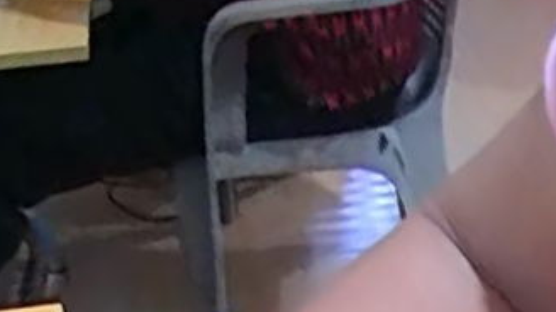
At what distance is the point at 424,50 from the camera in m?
1.157

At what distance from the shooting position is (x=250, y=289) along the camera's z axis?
153.4 centimetres

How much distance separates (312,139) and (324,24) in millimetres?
142

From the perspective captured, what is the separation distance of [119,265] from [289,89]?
0.608m

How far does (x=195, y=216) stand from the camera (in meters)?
1.626

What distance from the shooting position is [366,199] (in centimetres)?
164.1

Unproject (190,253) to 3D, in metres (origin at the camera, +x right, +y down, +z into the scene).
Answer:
(-0.141, 0.158, 1.640)

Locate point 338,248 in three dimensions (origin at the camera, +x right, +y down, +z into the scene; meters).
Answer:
(0.094, 0.146, 1.621)

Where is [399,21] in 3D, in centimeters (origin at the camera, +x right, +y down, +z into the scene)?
(13.1, -14.6, 111.4)

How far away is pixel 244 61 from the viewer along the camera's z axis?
1035 mm

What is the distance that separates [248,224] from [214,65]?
616 mm

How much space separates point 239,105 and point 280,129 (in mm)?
66

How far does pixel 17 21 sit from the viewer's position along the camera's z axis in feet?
3.338

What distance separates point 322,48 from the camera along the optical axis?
1079mm

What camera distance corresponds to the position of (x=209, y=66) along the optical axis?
40.17 inches

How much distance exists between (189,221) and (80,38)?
0.680 meters

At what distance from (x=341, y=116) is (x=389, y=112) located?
0.062 meters

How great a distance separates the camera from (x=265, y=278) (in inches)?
61.21
